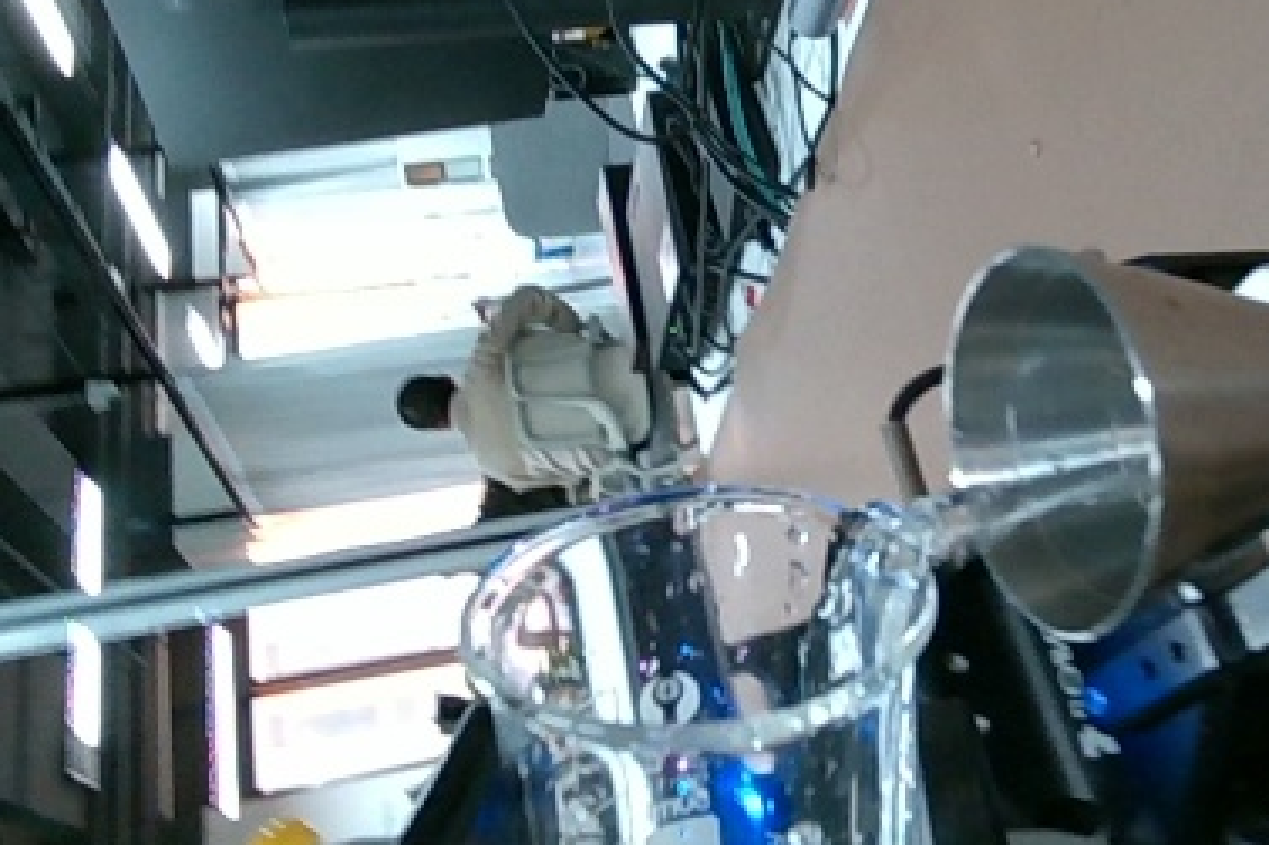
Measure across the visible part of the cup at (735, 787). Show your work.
True size ≈ 4.2 cm
Edges: (523, 787), (920, 787)
Size in the image = 920 − 523 = 397 px
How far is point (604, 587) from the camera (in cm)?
16.4
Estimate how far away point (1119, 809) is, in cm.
22.9
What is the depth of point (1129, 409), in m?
0.182
